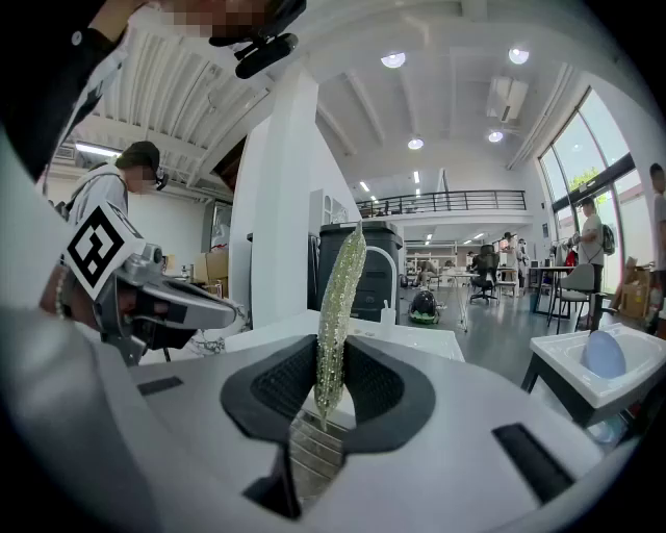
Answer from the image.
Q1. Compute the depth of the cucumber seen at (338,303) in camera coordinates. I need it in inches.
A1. 3.9

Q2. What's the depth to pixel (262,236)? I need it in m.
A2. 0.783

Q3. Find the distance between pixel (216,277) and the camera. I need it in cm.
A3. 136.5

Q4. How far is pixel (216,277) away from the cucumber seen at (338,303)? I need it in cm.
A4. 174.3

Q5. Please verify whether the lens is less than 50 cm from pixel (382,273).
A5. no

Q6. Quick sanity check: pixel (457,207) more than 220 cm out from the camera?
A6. yes

